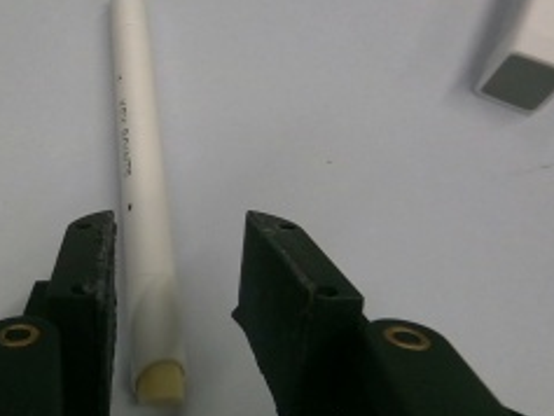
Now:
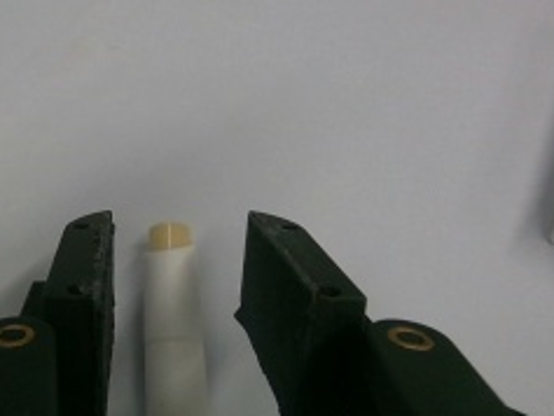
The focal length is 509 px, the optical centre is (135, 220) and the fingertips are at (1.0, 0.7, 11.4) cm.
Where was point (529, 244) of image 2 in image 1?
[459, 95]
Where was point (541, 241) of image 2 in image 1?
[468, 93]
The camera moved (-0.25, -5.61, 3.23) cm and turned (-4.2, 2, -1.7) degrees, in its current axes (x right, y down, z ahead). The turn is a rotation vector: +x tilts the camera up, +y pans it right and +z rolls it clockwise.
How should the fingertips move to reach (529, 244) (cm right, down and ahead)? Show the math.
Same point in image 1: (459, 95)
Lens distortion: small
Without the rotation = (459, 95) rotated by (4.2, -2, 1.7) degrees = (445, 67)
Shift in y = 67 - 244 = -177 px
Pixels from centre = 67 - 220 = -153 px
Depth = (focal length * move down - pixels from centre * move ahead) / shift = (509 * (-5.61) - (-153) * 3.23) / (-177) = (-2855.49 - (-494.19)) / (-177) = -2361.3 / (-177) = 13.3 cm
Right of the camera = (x - centre x) * depth / focal length = (529 - 135) * 13.3 / 509 = 10.3 cm
Down from the camera = (y - centre y) * depth / focal length = (244 - 220) * 13.3 / 509 = 0.6 cm
From the fingertips = (right, down, depth) - fingertips = (10.3, 0.6, 13.3) - (1.0, 0.7, 11.4) = (9.3, -0.1, 1.9) cm
Would the fingertips close on that exact spot? no
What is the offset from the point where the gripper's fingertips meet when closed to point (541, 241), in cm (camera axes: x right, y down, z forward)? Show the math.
Same point in image 1: (468, 93)
Lens distortion: small
Without the rotation = (468, 93) rotated by (4.2, -2, 1.7) degrees = (454, 66)
Shift in y = 66 - 241 = -175 px
Pixels from centre = 66 - 220 = -154 px
Depth = (focal length * move down - pixels from centre * move ahead) / shift = (509 * (-5.61) - (-154) * 3.23) / (-175) = (-2855.49 - (-497.42)) / (-175) = -2358.07 / (-175) = 13.5 cm
Right of the camera = (x - centre x) * depth / focal length = (541 - 135) * 13.5 / 509 = 10.8 cm
Down from the camera = (y - centre y) * depth / focal length = (241 - 220) * 13.5 / 509 = 0.6 cm
From the fingertips = (right, down, depth) - fingertips = (10.8, 0.6, 13.5) - (1.0, 0.7, 11.4) = (9.8, -0.1, 2.1) cm
Would the fingertips close on that exact spot? no
